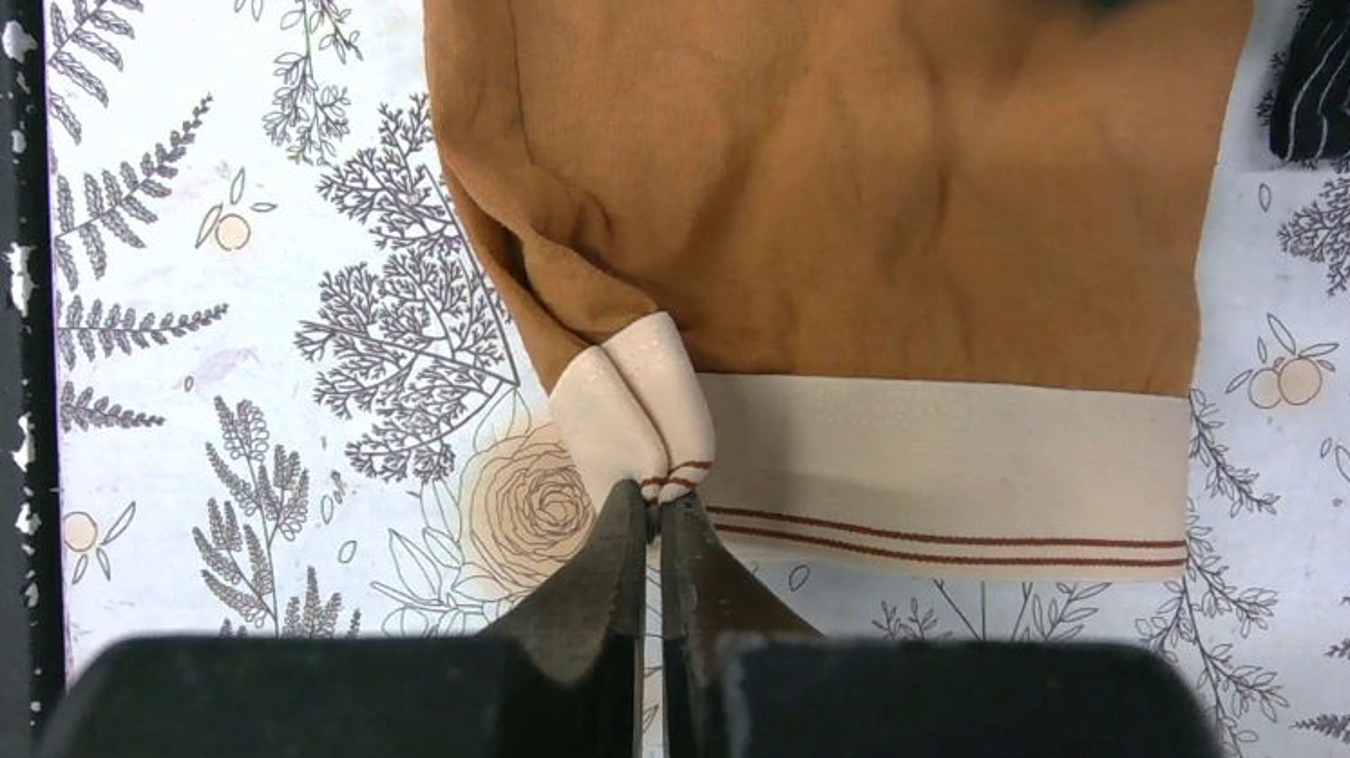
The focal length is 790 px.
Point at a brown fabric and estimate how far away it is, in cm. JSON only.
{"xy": [862, 160], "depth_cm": 15.3}
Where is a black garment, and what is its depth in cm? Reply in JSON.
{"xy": [1347, 94], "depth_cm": 15.0}
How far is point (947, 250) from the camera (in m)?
0.159
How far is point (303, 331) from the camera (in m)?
0.165
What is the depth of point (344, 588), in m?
0.170
